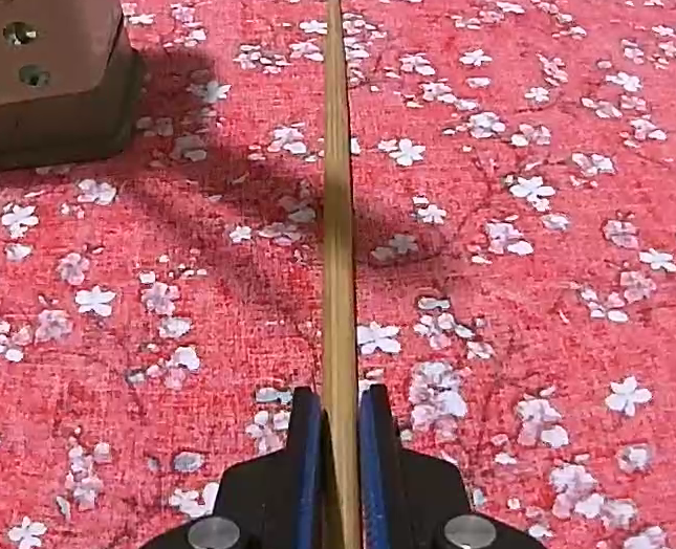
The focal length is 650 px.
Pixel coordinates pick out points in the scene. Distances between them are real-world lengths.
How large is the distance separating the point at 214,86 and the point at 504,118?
0.312 feet

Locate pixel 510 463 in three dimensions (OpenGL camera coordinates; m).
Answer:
(0.035, -0.039, -0.126)

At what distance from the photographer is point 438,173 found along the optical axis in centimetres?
17.8

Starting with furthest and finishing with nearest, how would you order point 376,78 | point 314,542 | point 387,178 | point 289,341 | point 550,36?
point 550,36 > point 376,78 > point 387,178 > point 289,341 > point 314,542

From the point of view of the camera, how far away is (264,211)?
17.0 cm

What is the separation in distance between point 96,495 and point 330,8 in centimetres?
18.8

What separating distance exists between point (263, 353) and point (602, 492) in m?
0.079

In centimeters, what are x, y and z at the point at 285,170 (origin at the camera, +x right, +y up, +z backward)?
(-1.5, 2.9, -17.9)

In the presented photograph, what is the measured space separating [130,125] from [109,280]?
0.194 feet

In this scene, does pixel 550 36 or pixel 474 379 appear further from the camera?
pixel 550 36

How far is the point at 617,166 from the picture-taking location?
0.595 ft

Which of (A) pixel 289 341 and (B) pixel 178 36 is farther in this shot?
(B) pixel 178 36

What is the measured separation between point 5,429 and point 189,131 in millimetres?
104

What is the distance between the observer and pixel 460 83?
0.675 ft

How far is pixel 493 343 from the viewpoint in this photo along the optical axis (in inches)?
5.67

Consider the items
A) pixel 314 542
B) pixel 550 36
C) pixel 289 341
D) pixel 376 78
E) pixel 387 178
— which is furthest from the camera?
pixel 550 36

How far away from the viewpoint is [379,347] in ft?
0.473

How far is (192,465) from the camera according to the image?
0.415 ft

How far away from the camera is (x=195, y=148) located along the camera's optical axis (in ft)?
0.610

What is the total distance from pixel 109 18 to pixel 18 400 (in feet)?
0.376

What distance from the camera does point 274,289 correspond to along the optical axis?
15.4cm

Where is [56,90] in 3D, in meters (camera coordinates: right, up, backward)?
(-0.080, 0.051, -0.166)

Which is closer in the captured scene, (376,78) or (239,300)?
(239,300)
